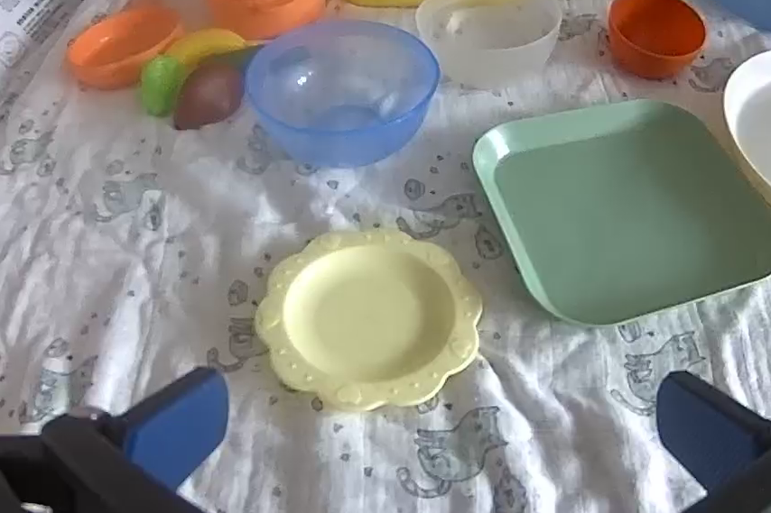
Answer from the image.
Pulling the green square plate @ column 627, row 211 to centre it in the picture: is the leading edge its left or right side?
Left.
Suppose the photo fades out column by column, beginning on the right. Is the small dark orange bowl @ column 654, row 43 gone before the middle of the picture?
Yes.
